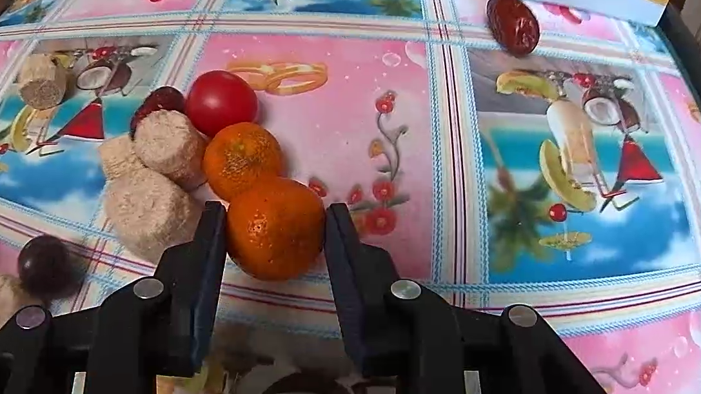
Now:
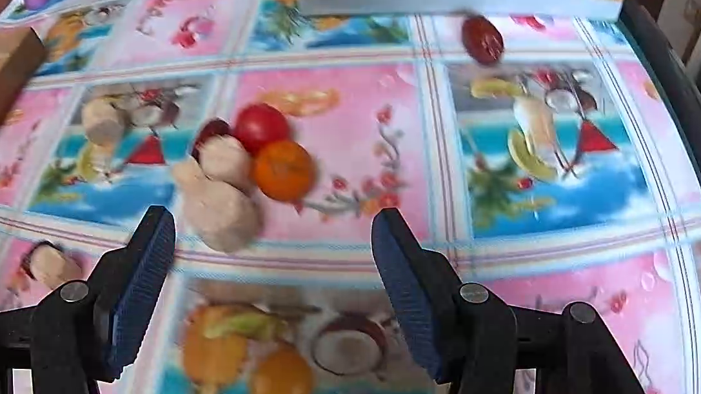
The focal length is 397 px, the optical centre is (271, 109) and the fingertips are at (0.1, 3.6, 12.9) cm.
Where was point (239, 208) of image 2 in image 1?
[173, 208]
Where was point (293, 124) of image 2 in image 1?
[266, 103]
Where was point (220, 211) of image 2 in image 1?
[148, 209]
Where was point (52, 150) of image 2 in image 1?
out of view
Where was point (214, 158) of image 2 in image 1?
[150, 138]
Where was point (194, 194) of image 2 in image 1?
[120, 181]
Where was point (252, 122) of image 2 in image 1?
[210, 95]
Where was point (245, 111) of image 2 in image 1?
[204, 80]
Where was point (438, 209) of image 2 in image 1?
[447, 237]
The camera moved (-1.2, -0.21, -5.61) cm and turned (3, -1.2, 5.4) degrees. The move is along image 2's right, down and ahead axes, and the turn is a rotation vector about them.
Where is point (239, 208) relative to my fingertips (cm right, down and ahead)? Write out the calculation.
Match in image 1: (173, 208)
Lens distortion: small
With the camera's turn undone = (173, 208) rotated by (-3, 1.2, -5.4) degrees = (191, 238)
Parallax in x = 191 − 239 = -48 px
Pixels from centre = 191 − 271 = -80 px
Depth = (focal length × move right − pixels from centre × move ahead) / parallax = (397 × (-1.2) − (-80) × (-5.61)) / (-48) = (-476.4 − 448.8) / (-48) = -925.2 / (-48) = 19.3 cm
Right of the camera = (x − centre x) × depth / focal length = (239 − 271) × 19.3 / 397 = -1.6 cm
Down from the camera = (y − centre y) × depth / focal length = (208 − 109) × 19.3 / 397 = 4.8 cm
Offset = (right, down, depth) − fingertips = (-1.6, 4.8, 19.3) − (0.1, 3.6, 12.9) = (-1.7, 1.2, 6.4) cm
Is that point where the fingertips would close? no
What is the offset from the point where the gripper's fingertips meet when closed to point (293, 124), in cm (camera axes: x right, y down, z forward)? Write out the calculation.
Match in image 1: (266, 103)
Lens distortion: small
With the camera's turn undone = (266, 103) rotated by (-3, 1.2, -5.4) degrees = (275, 124)
Parallax in x = 275 − 293 = -18 px
Pixels from centre = 275 − 271 = 4 px
Depth = (focal length × move right − pixels from centre × move ahead) / parallax = (397 × (-1.2) − 4 × (-5.61)) / (-18) = (-476.4 − (-22.44)) / (-18) = -453.96 / (-18) = 25.2 cm
Right of the camera = (x − centre x) × depth / focal length = (293 − 271) × 25.2 / 397 = 1.4 cm
Down from the camera = (y − centre y) × depth / focal length = (124 − 109) × 25.2 / 397 = 1.0 cm
Offset = (right, down, depth) − fingertips = (1.4, 1.0, 25.2) − (0.1, 3.6, 12.9) = (1.3, -2.6, 12.3) cm
Is that point where the fingertips would close? no
